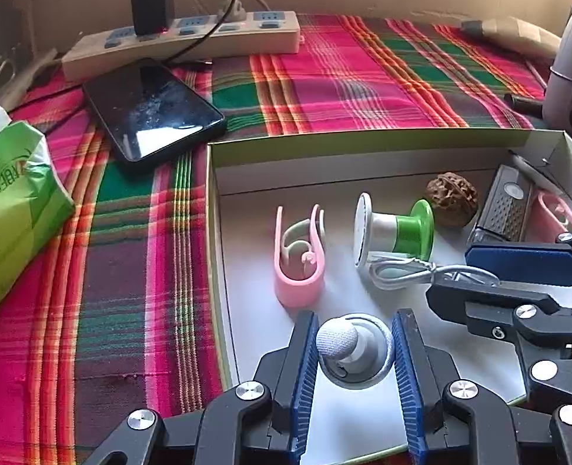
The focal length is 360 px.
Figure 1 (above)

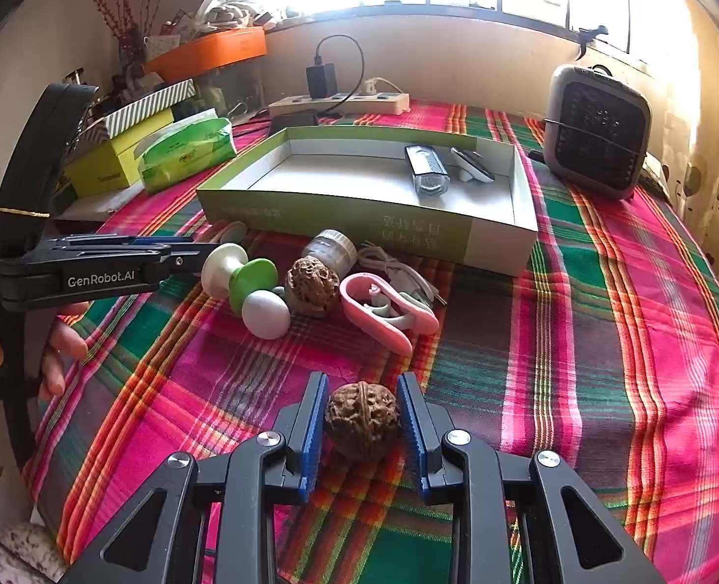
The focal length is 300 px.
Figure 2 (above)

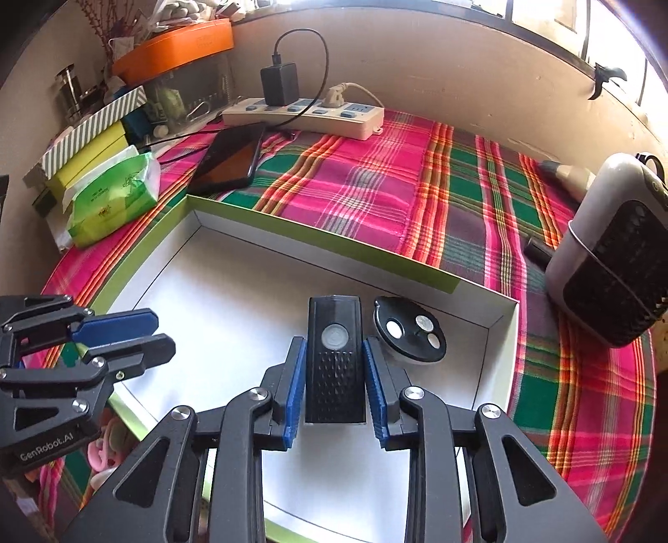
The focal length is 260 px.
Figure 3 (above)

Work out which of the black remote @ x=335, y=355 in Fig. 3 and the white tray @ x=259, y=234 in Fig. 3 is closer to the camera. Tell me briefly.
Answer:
That's the black remote.
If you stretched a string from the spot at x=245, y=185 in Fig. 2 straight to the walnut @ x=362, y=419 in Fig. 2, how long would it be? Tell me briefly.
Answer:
roughly 0.245 m
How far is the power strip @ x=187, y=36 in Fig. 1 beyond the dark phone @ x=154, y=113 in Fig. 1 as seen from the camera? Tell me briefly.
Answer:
0.066 m more distance.
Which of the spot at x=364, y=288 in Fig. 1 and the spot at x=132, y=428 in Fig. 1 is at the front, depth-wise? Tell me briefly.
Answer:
It's the spot at x=132, y=428 in Fig. 1.
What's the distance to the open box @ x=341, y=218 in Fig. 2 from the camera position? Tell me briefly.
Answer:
0.181 m or so.
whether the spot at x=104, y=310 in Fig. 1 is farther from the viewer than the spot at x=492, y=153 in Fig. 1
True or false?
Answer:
false
